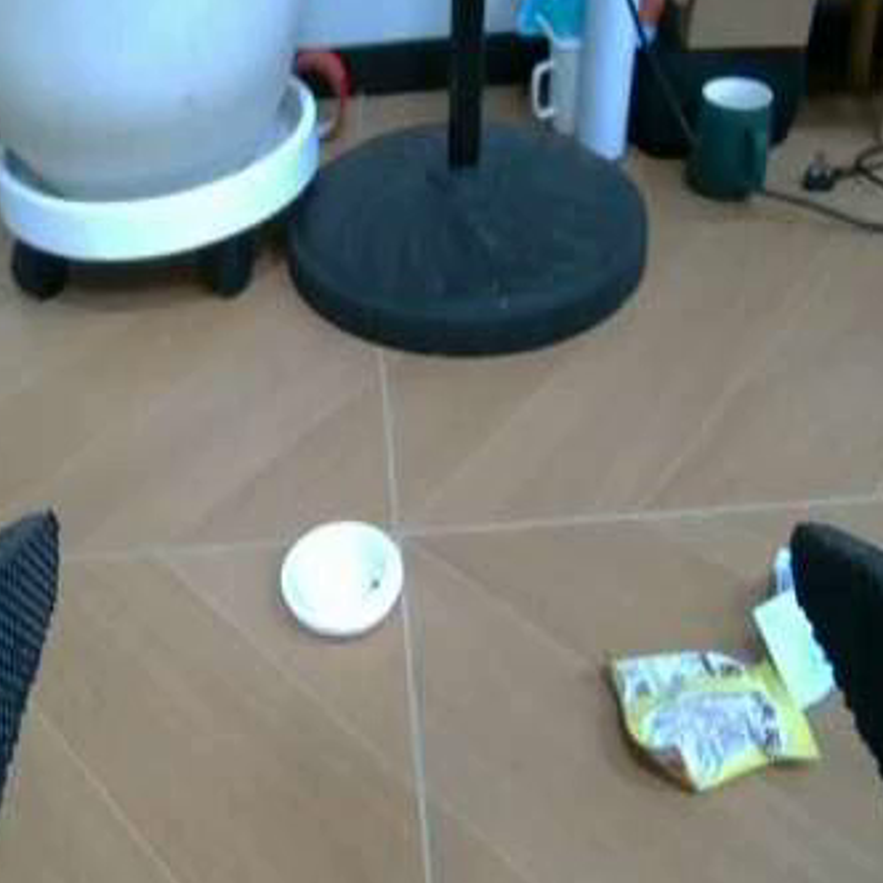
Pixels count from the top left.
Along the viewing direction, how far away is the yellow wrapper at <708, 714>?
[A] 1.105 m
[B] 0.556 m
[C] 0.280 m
[B]
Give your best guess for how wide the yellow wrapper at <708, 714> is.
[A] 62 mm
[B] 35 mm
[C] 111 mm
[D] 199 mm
[C]
